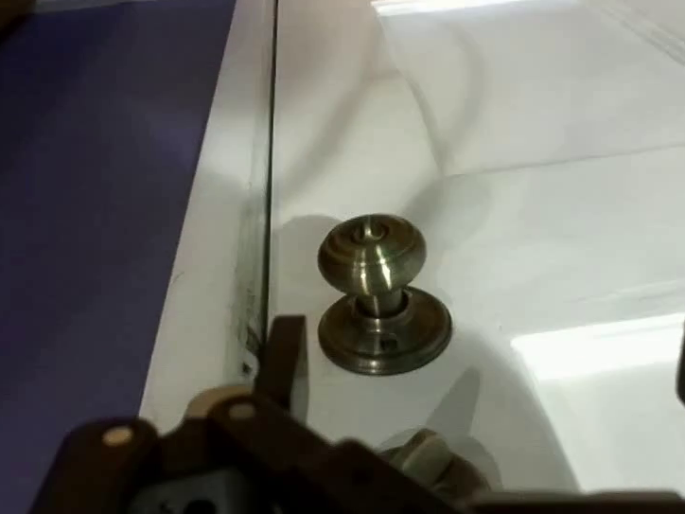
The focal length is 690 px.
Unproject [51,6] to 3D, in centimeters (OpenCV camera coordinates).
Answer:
(-43.0, -37.2, 104.6)

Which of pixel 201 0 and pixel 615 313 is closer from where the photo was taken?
pixel 615 313

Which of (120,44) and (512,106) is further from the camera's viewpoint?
(120,44)

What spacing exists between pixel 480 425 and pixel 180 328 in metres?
0.154

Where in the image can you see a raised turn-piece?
[429,458]

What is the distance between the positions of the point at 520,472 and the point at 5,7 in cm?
94.3

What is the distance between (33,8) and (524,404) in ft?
3.292

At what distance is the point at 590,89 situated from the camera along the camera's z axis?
0.642 metres

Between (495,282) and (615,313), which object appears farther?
(495,282)

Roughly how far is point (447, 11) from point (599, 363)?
0.683 meters

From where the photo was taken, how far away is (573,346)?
0.344 m

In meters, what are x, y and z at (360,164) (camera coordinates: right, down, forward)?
(0.014, -0.070, 0.527)

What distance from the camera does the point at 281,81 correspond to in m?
0.698

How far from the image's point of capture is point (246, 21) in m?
0.832

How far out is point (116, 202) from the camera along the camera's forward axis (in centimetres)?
51.4

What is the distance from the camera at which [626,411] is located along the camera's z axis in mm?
320

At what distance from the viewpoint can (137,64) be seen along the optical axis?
0.784 meters

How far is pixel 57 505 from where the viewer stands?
94 millimetres
